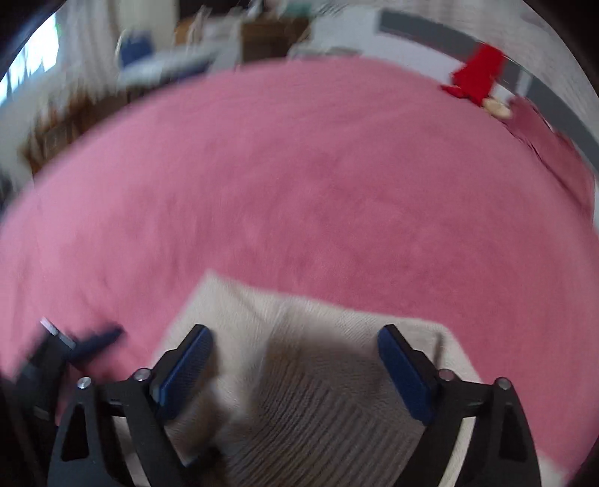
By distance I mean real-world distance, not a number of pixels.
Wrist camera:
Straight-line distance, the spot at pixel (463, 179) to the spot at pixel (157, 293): 38.6 centimeters.
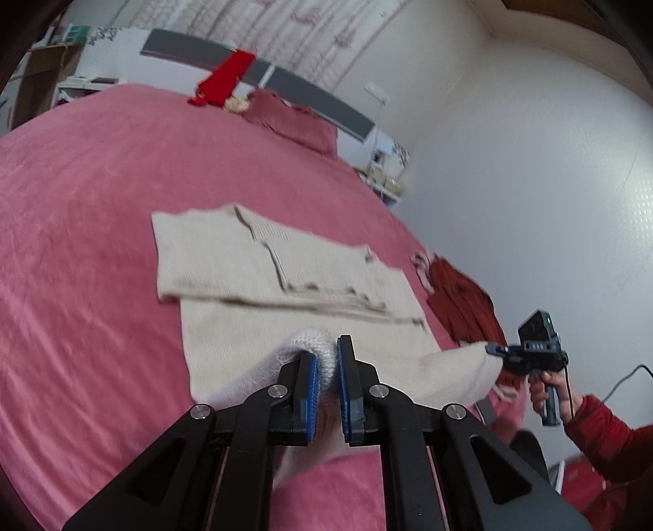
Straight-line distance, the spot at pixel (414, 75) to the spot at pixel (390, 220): 149.4 centimeters.
